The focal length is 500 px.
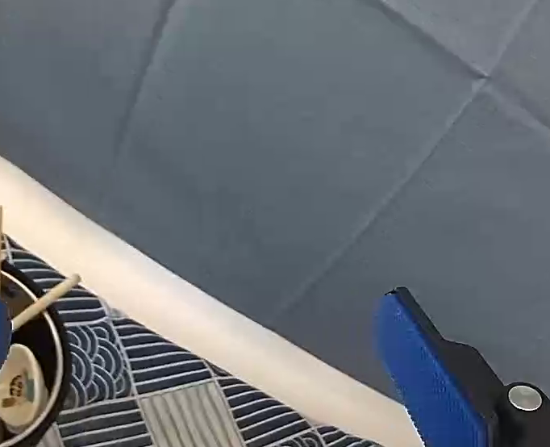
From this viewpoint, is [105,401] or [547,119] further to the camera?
[105,401]

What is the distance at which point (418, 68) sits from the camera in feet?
0.993

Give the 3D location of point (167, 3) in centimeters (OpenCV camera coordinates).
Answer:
(-7.1, -15.1, 31.1)

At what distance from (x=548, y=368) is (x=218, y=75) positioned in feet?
1.368

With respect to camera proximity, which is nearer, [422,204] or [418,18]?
[418,18]

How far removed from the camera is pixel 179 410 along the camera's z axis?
390 mm

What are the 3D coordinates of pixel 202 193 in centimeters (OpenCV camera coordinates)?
(-5.9, -2.5, 40.3)

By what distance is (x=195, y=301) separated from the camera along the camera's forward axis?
46.8 cm

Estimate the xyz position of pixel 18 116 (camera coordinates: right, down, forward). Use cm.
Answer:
(-23.3, -9.5, 40.3)

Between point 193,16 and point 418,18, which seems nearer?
point 418,18

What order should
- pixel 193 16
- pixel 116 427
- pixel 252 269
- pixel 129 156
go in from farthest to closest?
pixel 252 269 > pixel 129 156 > pixel 116 427 > pixel 193 16

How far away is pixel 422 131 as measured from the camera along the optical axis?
327 mm

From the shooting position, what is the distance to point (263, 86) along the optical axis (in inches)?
13.17

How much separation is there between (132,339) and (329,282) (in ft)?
0.572

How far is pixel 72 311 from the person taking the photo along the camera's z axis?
0.394 meters

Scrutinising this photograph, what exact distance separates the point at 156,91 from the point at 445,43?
0.693 ft

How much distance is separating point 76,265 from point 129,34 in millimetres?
215

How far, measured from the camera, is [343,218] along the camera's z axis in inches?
15.06

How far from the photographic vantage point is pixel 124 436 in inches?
13.76

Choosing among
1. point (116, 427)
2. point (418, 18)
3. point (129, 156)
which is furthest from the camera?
point (129, 156)

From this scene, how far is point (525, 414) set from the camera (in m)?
0.075

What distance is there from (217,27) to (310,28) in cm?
6.4

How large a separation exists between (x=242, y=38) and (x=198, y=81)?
0.048 metres
